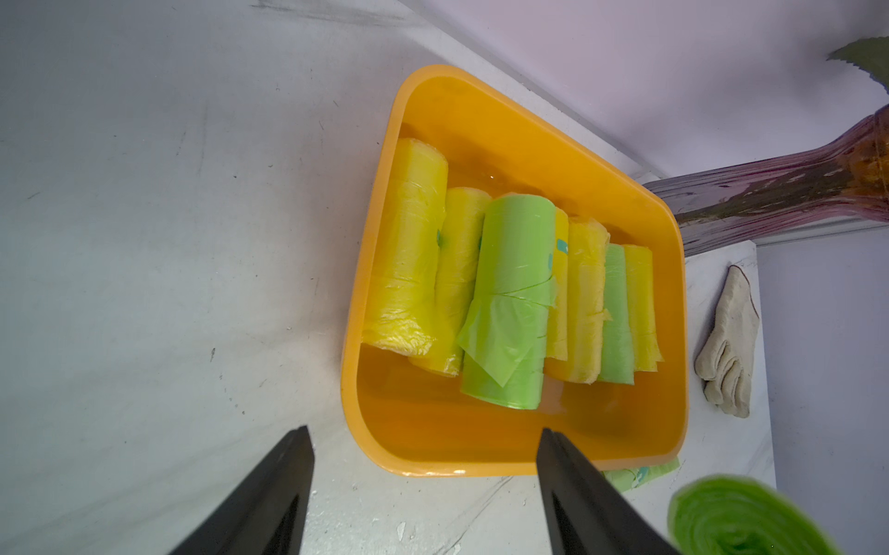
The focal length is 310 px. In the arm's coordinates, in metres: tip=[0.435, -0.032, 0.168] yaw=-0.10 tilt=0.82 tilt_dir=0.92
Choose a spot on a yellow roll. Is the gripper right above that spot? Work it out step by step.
Yellow roll: pixel (399, 313)
Where the gripper would land: (339, 389)
Offset right in the image ≈ 0.021 m
Offset up in the image ≈ 0.046 m
Image right, in the arm's axes = (cos(yaw), sin(yaw)) = (cos(-0.10), sin(-0.10)) = (0.995, -0.100)
Image up, in the arm's axes = (-sin(yaw), cos(yaw)) = (0.100, 0.995)
Move = offset right · image right + offset up · image up = 0.021 · (0.995, -0.100) + 0.046 · (0.100, 0.995) = (0.025, 0.044) m
Target = tip + move = (0.435, -0.032) + (0.025, 0.044) = (0.460, 0.012) m
Length of the move = √(0.025² + 0.044²) = 0.051 m
Lined up (within 0.02 m)? 0.051 ≥ 0.02, so no
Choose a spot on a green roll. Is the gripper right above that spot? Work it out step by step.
Green roll: pixel (618, 361)
Where the gripper would land: (339, 389)
Offset right in the image ≈ 0.249 m
Offset up in the image ≈ 0.012 m
Image right, in the arm's axes = (cos(yaw), sin(yaw)) = (cos(-0.10), sin(-0.10)) = (0.995, -0.100)
Image up, in the arm's axes = (-sin(yaw), cos(yaw)) = (0.100, 0.995)
Move = offset right · image right + offset up · image up = 0.249 · (0.995, -0.100) + 0.012 · (0.100, 0.995) = (0.249, -0.013) m
Target = tip + move = (0.435, -0.032) + (0.249, -0.013) = (0.684, -0.045) m
Length of the move = √(0.249² + (-0.013)²) = 0.249 m
Lined up (within 0.02 m)? 0.249 ≥ 0.02, so no
